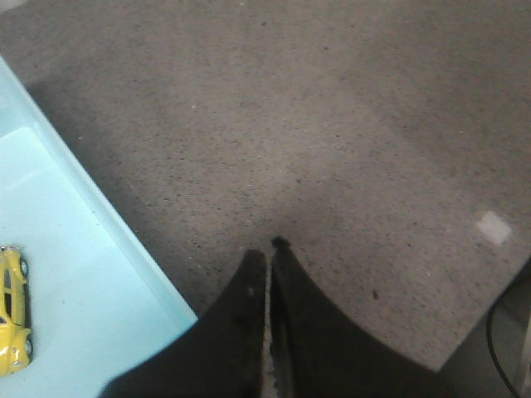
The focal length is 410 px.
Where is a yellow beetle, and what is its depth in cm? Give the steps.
Position in the image: (12, 311)
Endpoints: (15, 247), (15, 371)
Size in pixels = 371 - 247 = 124 px
Physical size ~ 10.0 cm
Distance from the camera = focal length * physical size / size in pixels = 410 * 10.0 / 124 = 33.1 cm
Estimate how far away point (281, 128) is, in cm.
47.5
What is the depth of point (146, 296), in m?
0.354
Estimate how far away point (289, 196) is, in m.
0.434
